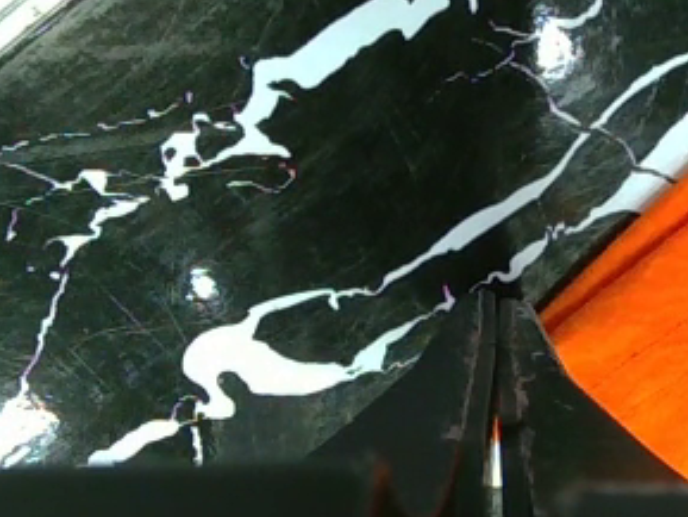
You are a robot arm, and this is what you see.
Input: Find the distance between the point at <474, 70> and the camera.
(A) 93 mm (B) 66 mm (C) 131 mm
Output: (C) 131 mm
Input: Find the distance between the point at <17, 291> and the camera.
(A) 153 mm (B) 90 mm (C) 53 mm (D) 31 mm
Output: (A) 153 mm
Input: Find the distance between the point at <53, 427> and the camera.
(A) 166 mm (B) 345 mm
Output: (A) 166 mm
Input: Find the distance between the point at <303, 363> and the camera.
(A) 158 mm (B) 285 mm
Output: (A) 158 mm
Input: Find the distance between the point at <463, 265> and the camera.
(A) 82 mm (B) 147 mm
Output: (B) 147 mm
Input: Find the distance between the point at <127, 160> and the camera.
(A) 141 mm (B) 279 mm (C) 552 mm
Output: (A) 141 mm
